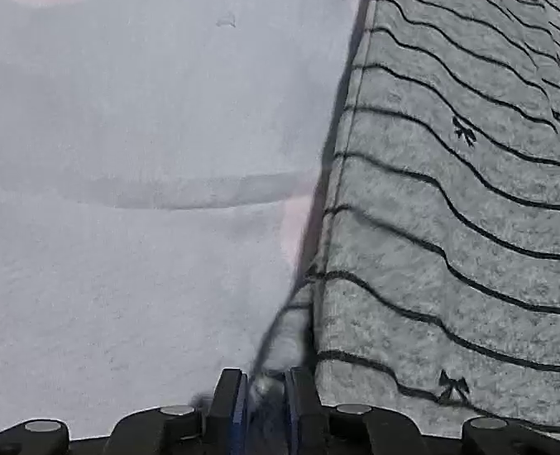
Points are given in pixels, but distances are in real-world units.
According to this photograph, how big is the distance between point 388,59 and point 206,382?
15.6 centimetres

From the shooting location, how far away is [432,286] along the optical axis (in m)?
0.210

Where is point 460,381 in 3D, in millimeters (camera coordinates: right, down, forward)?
(63, 54, 204)

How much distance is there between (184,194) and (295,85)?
3.08 inches

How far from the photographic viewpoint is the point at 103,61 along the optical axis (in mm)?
215

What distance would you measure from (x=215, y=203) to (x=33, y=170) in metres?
0.063

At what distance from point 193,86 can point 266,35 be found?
5.0 centimetres

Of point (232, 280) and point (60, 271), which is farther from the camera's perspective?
point (232, 280)

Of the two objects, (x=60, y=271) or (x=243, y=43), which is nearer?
(x=60, y=271)

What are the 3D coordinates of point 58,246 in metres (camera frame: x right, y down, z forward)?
(-0.067, 0.006, 0.179)

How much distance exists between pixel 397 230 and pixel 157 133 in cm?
9.1

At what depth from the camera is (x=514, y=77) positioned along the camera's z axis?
30.3cm

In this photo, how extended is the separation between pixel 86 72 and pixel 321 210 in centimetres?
10.1

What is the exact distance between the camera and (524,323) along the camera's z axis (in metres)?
0.232

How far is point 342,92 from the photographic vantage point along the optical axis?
10.47 inches

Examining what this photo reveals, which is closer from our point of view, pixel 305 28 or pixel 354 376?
pixel 354 376

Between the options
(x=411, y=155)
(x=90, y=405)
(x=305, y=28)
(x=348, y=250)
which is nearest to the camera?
(x=90, y=405)

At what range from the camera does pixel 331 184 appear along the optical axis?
0.221 m

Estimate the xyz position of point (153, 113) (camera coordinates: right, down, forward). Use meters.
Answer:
(-0.045, -0.041, 0.215)

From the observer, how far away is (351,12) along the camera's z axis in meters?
0.296

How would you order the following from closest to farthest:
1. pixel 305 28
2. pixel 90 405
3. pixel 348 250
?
pixel 90 405, pixel 348 250, pixel 305 28

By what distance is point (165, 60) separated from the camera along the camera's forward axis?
228 millimetres

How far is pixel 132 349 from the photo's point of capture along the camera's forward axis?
17.7 centimetres
